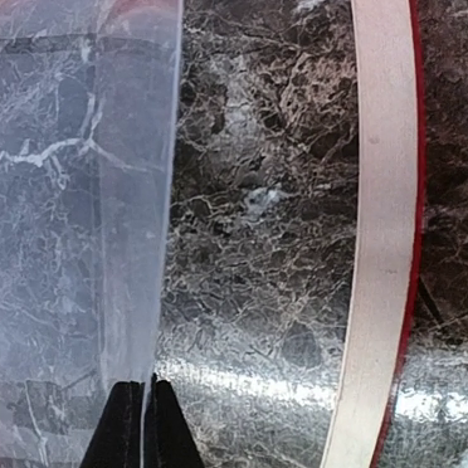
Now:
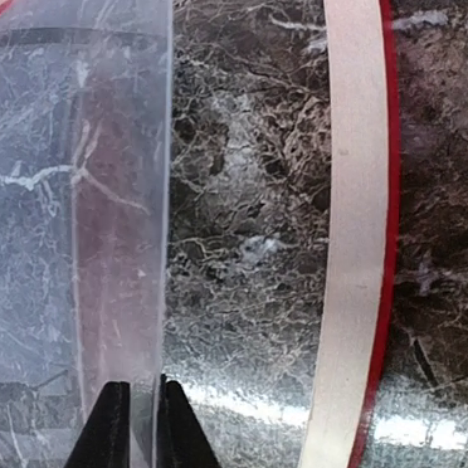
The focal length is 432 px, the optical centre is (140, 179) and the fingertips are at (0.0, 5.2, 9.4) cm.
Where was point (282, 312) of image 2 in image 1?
[288, 260]
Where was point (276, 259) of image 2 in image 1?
[279, 209]
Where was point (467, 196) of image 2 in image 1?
[456, 135]
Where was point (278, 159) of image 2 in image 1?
[275, 113]
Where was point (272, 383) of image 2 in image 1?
[283, 332]
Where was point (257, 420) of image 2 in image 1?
[270, 372]
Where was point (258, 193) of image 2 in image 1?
[258, 146]
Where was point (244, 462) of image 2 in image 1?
[260, 416]
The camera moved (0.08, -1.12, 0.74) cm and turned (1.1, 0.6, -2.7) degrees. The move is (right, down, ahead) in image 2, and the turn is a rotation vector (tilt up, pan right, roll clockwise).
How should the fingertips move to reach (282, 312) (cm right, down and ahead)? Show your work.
In image 1: (288, 260)
Lens distortion: too large to triangulate
Depth ≈ 13.5 cm
Right of the camera ≈ 4.8 cm
Down from the camera ≈ 4.5 cm
From the fingertips = (right, down, depth) - fingertips = (4.8, 4.5, 13.5) - (0.0, 5.2, 9.4) = (4.8, -0.7, 4.1) cm
Between the fingers? no
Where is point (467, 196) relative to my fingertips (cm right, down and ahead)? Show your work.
In image 1: (456, 135)
Lens distortion: too large to triangulate
Depth ≈ 9.6 cm
Right of the camera ≈ 9.1 cm
Down from the camera ≈ 0.5 cm
From the fingertips = (right, down, depth) - fingertips = (9.1, 0.5, 9.6) - (0.0, 5.2, 9.4) = (9.1, -4.7, 0.2) cm
Between the fingers? no
